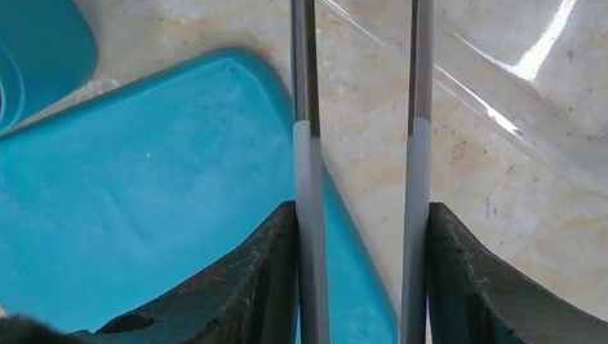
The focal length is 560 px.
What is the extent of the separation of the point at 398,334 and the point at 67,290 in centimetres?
17.1

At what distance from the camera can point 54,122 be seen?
0.27m

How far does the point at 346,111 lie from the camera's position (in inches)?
9.86

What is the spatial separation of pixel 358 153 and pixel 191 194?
8.0cm

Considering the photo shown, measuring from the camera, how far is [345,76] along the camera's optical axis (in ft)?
0.80

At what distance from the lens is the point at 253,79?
0.791 feet

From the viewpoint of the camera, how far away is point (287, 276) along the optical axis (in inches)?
4.29

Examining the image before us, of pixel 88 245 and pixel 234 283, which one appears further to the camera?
pixel 88 245

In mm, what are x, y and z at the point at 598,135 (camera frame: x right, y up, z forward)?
(133, 16, 236)

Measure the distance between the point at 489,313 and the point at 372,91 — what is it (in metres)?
0.18

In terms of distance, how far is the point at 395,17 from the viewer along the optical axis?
0.23 meters

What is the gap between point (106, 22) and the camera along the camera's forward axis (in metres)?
0.25

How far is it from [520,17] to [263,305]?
0.18 meters

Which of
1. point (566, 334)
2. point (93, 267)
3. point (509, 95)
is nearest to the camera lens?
point (566, 334)

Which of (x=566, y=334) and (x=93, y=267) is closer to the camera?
(x=566, y=334)

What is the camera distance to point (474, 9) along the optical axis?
0.727 feet

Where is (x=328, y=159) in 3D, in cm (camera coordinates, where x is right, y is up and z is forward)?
(1.2, 0.6, 26.1)

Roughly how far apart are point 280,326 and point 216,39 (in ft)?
0.55

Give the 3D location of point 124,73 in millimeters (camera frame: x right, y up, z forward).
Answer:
(-79, 44, 258)

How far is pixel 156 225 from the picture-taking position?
0.923 ft

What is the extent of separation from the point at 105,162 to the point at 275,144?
8.1 cm

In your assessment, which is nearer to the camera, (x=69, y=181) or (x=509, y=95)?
(x=509, y=95)

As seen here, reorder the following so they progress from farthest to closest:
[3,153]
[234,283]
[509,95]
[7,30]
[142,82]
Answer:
[3,153] → [142,82] → [509,95] → [7,30] → [234,283]
